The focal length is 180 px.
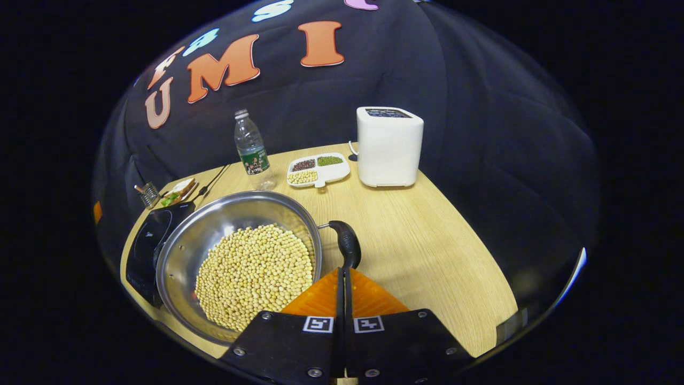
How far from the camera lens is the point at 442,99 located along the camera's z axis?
0.526 meters

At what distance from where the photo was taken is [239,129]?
0.932ft

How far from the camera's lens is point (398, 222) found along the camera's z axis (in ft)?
0.887

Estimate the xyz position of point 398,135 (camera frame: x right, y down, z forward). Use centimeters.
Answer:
(9.7, -12.1, 26.6)

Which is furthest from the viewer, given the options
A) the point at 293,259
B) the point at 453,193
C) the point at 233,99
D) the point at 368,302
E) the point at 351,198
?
the point at 453,193

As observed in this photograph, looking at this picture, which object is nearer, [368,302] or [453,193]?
[368,302]

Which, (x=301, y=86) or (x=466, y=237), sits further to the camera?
(x=301, y=86)

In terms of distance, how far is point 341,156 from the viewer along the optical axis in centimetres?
46.7

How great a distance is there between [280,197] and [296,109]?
0.495 meters

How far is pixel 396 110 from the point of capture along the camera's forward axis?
1.194 ft

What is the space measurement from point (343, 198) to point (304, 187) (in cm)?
10.4

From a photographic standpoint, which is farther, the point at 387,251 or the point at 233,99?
the point at 233,99

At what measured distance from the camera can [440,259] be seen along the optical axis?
7.83 inches

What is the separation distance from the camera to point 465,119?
1.581 feet

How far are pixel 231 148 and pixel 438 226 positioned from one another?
2.522 feet

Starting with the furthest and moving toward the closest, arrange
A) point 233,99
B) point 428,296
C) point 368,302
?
point 233,99 > point 428,296 > point 368,302

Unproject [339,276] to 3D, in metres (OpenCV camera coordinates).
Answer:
(-0.002, 0.070, 0.120)

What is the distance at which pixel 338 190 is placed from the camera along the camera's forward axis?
1.198 ft

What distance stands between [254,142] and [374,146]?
247mm

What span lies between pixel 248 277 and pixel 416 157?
358 millimetres

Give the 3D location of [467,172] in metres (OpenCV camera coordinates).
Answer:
(0.516, -0.112, 0.561)

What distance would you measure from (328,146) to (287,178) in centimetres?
26.9

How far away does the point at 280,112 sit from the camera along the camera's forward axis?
0.547 meters
